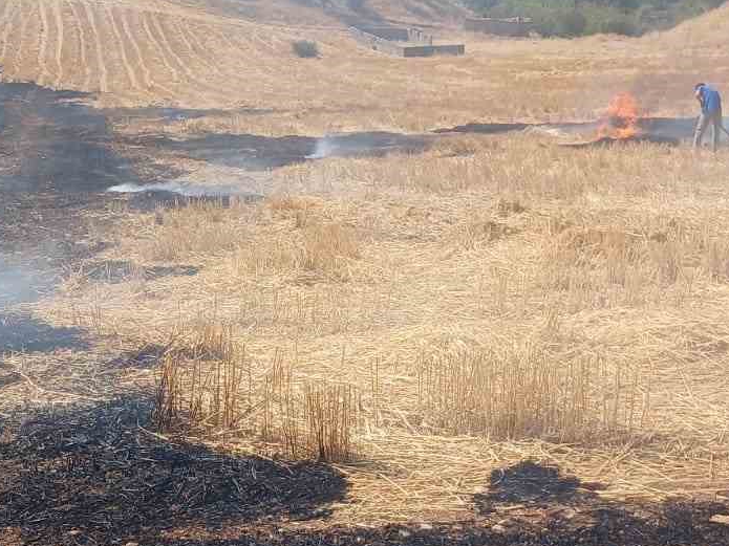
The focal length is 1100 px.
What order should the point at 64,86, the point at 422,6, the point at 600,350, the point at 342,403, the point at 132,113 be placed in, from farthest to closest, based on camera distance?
the point at 422,6 → the point at 64,86 → the point at 132,113 → the point at 600,350 → the point at 342,403

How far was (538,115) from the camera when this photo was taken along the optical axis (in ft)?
86.7

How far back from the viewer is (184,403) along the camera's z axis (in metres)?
7.00

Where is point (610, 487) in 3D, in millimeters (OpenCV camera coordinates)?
(1319, 1151, 5778)

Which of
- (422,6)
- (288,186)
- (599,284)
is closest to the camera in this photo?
(599,284)

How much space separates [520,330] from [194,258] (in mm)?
4507

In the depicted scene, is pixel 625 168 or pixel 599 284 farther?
pixel 625 168

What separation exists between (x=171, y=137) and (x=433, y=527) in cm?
1798

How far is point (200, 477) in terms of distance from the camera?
6.01 m

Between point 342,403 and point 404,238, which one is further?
point 404,238

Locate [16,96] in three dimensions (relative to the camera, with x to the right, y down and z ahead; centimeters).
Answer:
(-888, -445, 2856)

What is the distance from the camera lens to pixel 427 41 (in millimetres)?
51086

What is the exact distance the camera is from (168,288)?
35.2 ft

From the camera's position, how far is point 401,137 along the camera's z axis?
22.7 m

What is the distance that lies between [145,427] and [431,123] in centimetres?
1867

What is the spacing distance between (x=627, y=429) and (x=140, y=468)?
2.88m

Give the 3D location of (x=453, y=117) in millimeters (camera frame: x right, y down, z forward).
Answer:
(2051, -3525, 25561)

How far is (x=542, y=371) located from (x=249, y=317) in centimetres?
347

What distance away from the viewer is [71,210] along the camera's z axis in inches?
575

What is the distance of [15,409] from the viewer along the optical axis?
23.6 ft

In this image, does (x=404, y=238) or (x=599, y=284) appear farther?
(x=404, y=238)

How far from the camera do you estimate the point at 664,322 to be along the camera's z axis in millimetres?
8877

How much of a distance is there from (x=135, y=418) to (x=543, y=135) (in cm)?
1691
